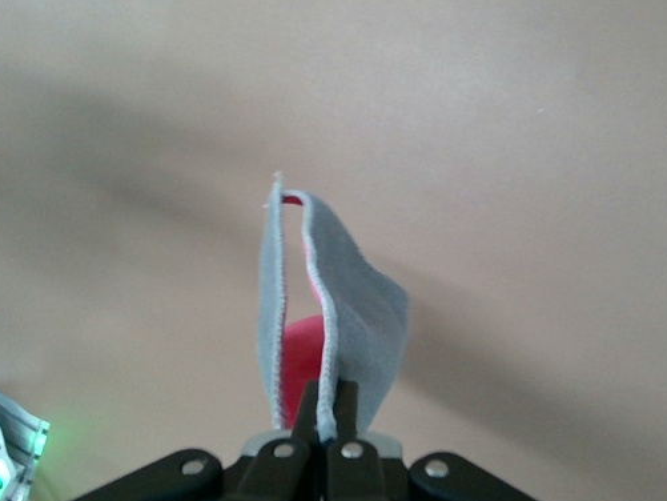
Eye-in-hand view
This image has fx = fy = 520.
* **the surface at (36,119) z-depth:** 69 centimetres.
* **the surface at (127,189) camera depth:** 65 centimetres.
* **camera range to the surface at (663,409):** 48 centimetres.
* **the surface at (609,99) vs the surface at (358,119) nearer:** The surface at (609,99).
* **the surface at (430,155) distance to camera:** 53 centimetres.
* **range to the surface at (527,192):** 50 centimetres.
